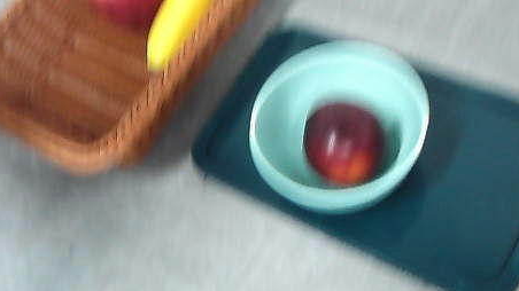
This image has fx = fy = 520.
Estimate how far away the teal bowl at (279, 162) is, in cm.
36.5
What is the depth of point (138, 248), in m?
0.410
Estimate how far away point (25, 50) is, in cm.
47.3
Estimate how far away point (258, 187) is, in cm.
40.7
